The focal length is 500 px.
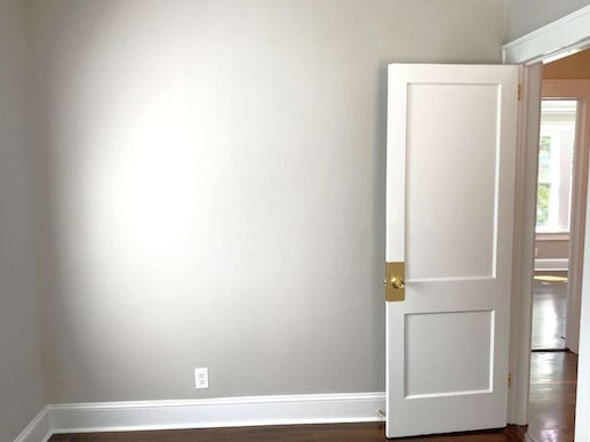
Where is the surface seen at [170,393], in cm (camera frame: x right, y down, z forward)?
(-74, 102, 293)

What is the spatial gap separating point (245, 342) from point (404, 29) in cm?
201

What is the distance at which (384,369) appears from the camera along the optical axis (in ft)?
9.91

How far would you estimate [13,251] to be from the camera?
8.18 feet

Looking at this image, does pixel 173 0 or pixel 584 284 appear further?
pixel 173 0

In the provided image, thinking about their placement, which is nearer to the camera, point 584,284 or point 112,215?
point 584,284

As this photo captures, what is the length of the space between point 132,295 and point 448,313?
5.93ft

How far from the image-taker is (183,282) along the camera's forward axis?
9.44 feet

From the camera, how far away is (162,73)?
2.75m

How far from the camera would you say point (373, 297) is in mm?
2972

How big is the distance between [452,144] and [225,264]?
142 centimetres

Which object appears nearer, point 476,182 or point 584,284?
point 584,284

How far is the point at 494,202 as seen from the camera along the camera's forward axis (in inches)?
108

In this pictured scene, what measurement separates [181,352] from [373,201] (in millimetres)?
1431

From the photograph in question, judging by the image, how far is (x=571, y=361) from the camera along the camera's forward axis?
398 centimetres

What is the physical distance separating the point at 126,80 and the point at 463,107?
6.00 feet

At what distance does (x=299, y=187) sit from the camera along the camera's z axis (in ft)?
9.43

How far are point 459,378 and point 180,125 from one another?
6.99 feet

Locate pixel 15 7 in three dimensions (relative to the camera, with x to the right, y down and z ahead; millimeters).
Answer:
(-1425, -1089, 2566)

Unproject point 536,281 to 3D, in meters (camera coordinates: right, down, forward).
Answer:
(3.47, 0.87, 7.17)

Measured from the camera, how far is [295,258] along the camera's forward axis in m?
2.91
